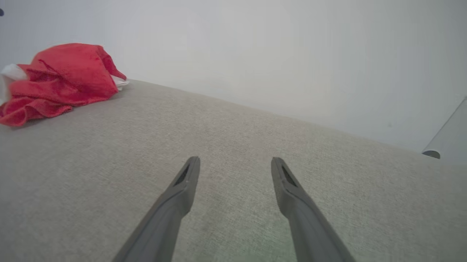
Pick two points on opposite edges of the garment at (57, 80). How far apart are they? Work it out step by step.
Actual size: about 11.1 cm
Edges: (47, 48), (67, 111)
Apparent size = sqrt((67 - 47)^2 + (111 - 48)^2) = 66 px
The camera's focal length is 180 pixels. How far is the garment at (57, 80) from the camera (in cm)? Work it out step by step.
Distance from the camera = focal length * actual size / apparent size = 180 * 11.1 / 66 = 30.3 cm
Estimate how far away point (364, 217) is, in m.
0.16
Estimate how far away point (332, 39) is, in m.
0.42
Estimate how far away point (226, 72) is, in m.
0.59
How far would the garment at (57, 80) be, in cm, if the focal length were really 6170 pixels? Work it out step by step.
Distance from the camera = focal length * actual size / apparent size = 6170 * 11.1 / 66 = 1037.7 cm
